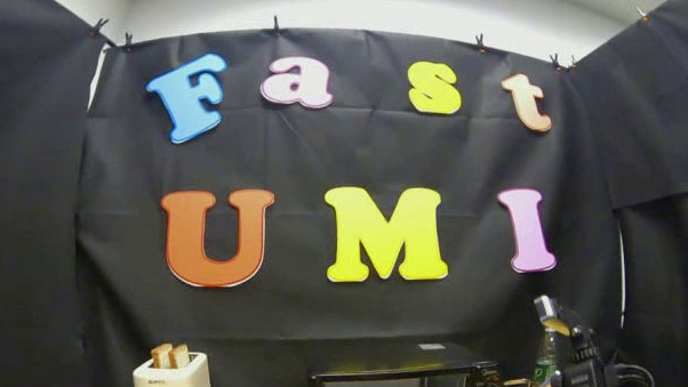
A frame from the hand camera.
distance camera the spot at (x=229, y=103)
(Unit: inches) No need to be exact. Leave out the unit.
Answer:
43
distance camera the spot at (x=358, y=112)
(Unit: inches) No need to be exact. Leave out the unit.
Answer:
45
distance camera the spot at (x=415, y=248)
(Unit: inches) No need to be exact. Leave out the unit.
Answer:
39
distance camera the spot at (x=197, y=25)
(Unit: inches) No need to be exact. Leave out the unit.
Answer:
48
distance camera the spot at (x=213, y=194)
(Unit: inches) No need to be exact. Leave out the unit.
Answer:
38
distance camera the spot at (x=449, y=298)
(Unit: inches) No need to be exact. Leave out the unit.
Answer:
37
